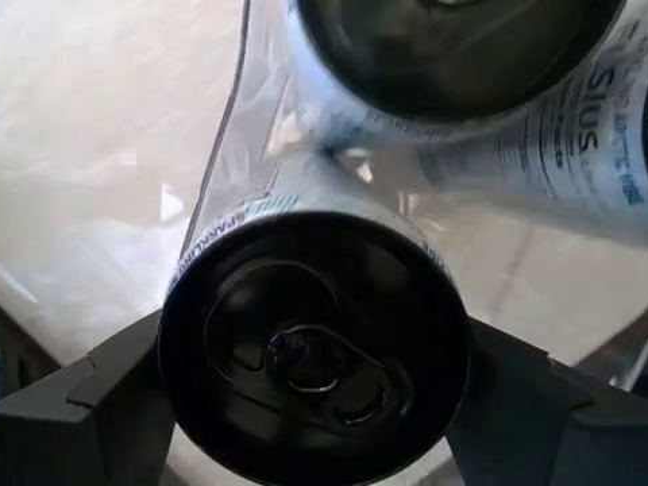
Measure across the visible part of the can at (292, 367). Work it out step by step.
Physical size ≈ 6.0 cm
Edges: (215, 458), (413, 226)
Apparent size = √((413 - 215)² + (458 - 226)²) = 305 px
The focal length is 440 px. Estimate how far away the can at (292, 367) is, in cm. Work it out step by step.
Depth = focal length · physical size / apparent size = 440 · 6.0 / 305 = 8.7 cm
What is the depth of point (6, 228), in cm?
25.0
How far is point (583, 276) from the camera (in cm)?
23.5
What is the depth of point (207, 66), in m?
0.227
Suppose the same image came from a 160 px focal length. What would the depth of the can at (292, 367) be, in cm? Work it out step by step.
Depth = focal length · physical size / apparent size = 160 · 6.0 / 305 = 3.1 cm
